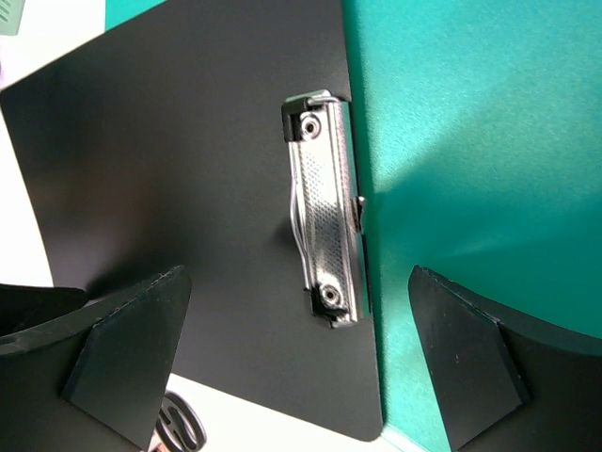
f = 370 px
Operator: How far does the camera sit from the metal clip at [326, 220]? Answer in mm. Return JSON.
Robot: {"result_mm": 153}
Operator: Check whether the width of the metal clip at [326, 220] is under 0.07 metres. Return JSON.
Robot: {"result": true}
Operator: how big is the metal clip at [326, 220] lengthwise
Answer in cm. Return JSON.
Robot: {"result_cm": 10.1}
